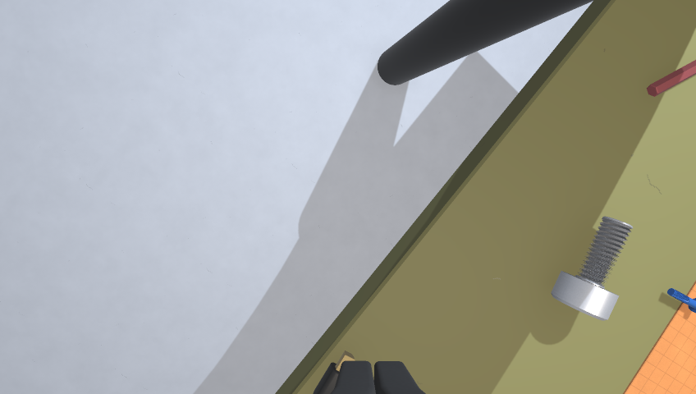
> How far from the camera would you say the bolt at pixel (590, 280) is (cm)? A rough figure will do.
~29 cm
> What's the distance to the plug at pixel (331, 375) from the camera position (cm)? A rough figure will do.
~28 cm
> Give the depth of pixel (178, 20) relative to the camera. (Unit: cm) A rough figure will do.
~96 cm
> Work out how far pixel (419, 206) is from the camera's viewpoint. (Unit: cm) A rough figure will do.
~112 cm
> What's the depth of pixel (566, 267) in this frame (cm)? A rough figure will do.
~31 cm
> Please tell me the depth of pixel (264, 387) as seen from the camera. (Unit: cm) A rough figure will do.
~111 cm
> Given pixel (286, 385) and pixel (258, 250), return the one farther from the camera.
pixel (258, 250)
